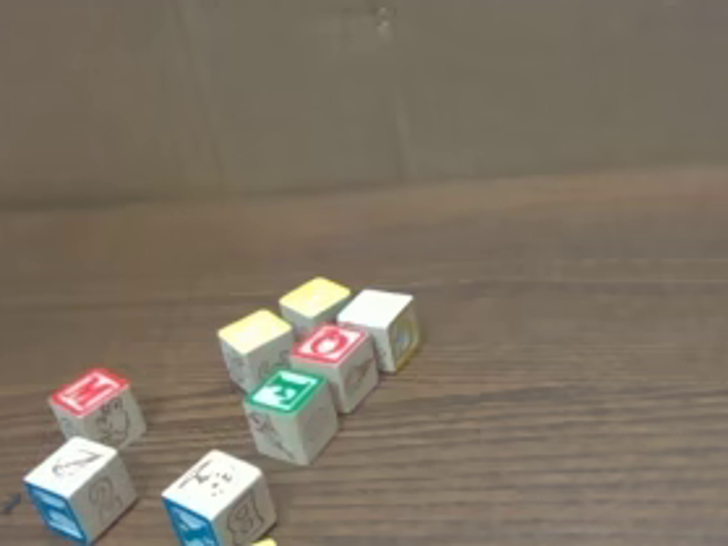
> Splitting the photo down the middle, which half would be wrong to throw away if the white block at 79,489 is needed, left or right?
left
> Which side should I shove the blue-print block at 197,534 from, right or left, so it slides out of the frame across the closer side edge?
right
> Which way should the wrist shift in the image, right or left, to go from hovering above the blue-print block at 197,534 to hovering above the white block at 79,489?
left
